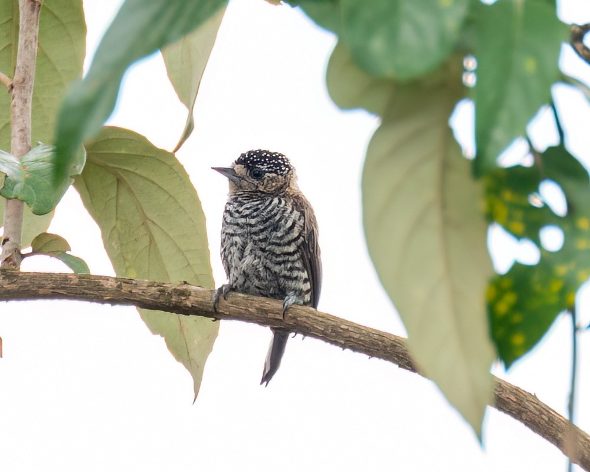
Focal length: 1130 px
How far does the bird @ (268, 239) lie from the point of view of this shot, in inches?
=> Roughly 16.5 in.
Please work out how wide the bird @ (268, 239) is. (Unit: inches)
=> Roughly 1.4 in.
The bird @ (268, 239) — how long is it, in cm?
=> Roughly 8.8 cm.
